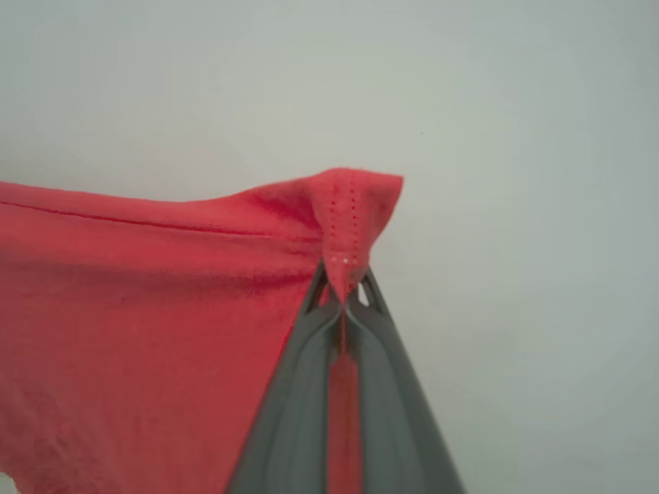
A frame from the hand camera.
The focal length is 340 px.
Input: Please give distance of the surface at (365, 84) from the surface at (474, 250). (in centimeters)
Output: Somewhere around 14.9cm.
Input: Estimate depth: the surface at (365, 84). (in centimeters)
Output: Close to 24.7cm.
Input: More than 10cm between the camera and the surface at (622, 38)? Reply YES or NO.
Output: YES
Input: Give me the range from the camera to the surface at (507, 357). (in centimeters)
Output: 28.7cm or so.
